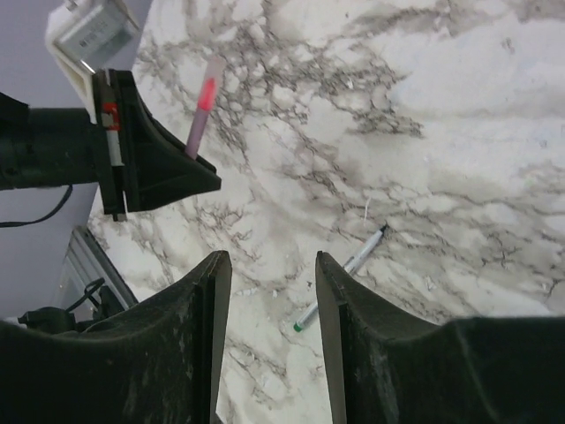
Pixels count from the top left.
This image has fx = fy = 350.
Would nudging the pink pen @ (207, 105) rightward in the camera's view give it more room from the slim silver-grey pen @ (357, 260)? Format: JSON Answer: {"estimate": "no"}
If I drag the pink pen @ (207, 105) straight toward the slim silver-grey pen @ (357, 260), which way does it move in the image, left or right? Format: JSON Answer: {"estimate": "right"}
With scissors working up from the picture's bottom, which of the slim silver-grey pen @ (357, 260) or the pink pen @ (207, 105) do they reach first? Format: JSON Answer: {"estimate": "the slim silver-grey pen"}
